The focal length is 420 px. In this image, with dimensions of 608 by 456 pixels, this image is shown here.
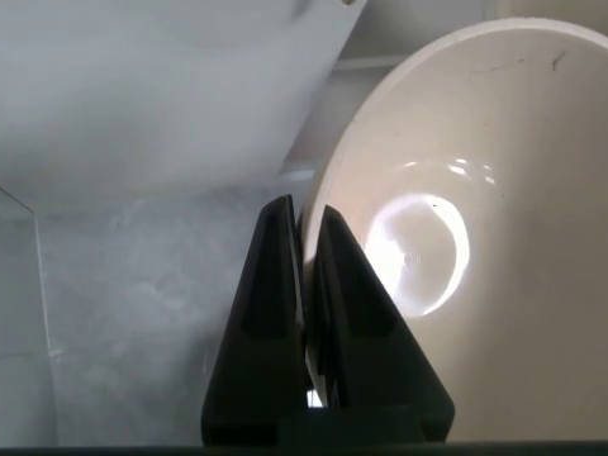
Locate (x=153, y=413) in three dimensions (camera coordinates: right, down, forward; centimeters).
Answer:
(-26.6, 32.8, 70.5)

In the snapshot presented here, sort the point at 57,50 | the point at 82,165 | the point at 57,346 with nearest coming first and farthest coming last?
1. the point at 57,50
2. the point at 82,165
3. the point at 57,346

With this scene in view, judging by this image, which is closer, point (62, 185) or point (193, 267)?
point (62, 185)

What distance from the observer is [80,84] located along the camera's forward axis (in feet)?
1.153

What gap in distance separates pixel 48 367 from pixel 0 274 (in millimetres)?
217

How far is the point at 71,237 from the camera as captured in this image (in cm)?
71.0

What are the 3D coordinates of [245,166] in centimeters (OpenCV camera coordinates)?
(-9.7, -10.0, 67.2)

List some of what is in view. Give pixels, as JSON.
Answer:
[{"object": "bowl", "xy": [499, 241]}]

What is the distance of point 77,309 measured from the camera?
2.278ft

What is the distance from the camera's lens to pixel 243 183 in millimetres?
768

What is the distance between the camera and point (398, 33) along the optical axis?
537 mm

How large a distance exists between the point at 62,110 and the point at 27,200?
0.246 metres

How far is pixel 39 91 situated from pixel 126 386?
537 mm

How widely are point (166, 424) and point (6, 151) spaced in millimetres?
529

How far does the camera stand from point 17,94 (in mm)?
341

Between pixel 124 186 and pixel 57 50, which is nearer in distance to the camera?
pixel 57 50

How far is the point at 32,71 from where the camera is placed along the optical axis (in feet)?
1.046

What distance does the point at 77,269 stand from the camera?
27.71 inches
